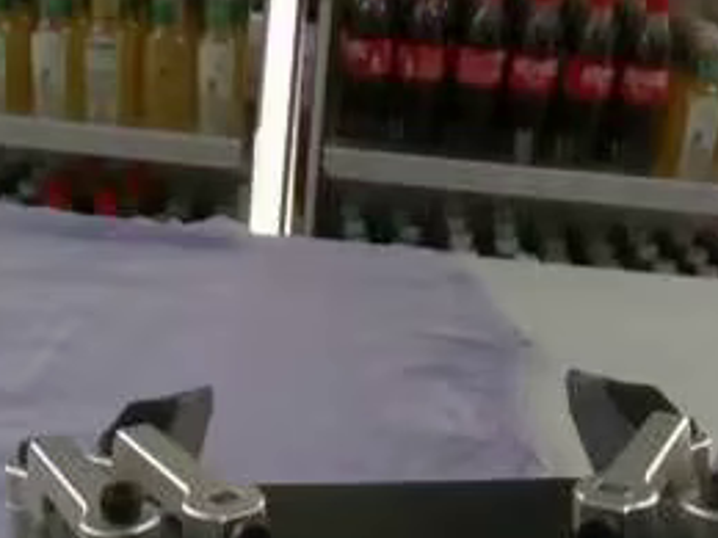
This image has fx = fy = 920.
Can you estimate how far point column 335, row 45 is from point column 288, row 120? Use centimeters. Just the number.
15.8
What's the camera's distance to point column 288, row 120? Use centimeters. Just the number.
104.6
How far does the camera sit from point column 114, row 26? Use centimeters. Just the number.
114.3
